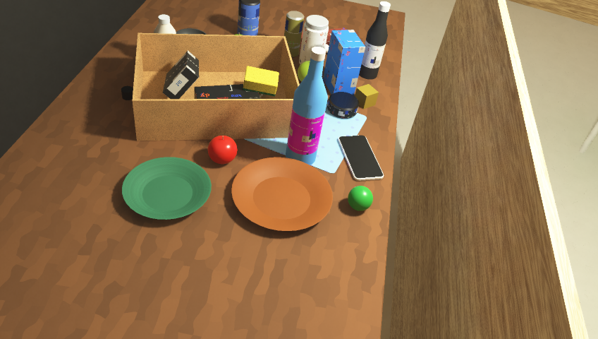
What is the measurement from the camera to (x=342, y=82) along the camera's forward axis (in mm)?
1483

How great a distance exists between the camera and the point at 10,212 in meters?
1.075

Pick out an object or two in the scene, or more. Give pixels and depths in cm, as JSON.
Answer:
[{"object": "can", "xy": [343, 105], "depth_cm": 142.7}, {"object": "cap", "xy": [127, 92], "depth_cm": 136.9}, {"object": "phone", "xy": [360, 157], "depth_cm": 132.1}]

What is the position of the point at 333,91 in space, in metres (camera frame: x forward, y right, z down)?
(1.504, 0.098, -0.223)

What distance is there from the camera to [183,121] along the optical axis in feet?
4.130

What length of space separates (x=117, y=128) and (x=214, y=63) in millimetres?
352

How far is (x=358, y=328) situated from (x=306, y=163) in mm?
439

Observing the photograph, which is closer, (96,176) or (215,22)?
(96,176)

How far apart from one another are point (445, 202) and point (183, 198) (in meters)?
0.692

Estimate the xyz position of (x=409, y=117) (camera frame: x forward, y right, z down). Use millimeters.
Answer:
(2687, 564, -265)

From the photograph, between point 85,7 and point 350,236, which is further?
point 85,7

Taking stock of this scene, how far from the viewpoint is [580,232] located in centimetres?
223.9

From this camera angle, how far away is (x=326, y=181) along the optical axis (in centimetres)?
122.4

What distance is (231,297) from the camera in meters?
0.996

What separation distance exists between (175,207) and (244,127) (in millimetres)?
284

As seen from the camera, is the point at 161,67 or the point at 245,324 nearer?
the point at 245,324

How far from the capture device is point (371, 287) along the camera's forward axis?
1.052m

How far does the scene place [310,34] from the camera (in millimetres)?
1518
